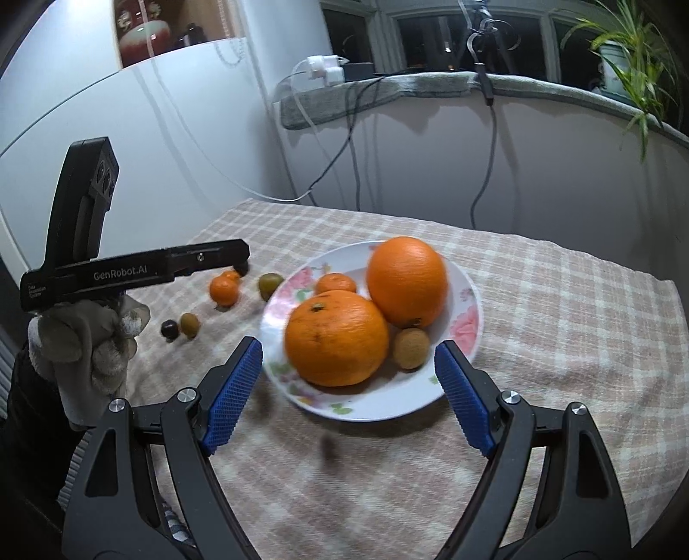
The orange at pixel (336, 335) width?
6.9 cm.
